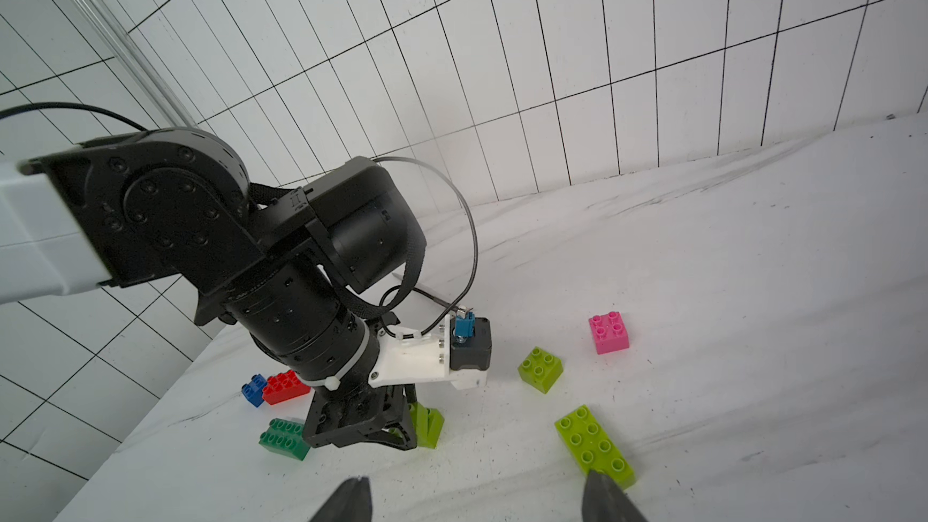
Query: Would the gripper have to move left or right to meet the long lime brick @ (x=593, y=445)?
Result: right
Query: Side of the square lime brick @ (x=539, y=367) with respect to the end effector: left or right?
Result: right
Query: How far is the pink brick @ (x=609, y=332) from where the fingertips are (cm)? A rough figure will do.
Result: 30 centimeters
Query: does the gripper need to shift left to line up with the dark green brick @ (x=283, y=437)
Result: yes
Query: 49 centimeters forward along the gripper axis — would that still leave it short of the dark green brick @ (x=283, y=437)?
Result: no
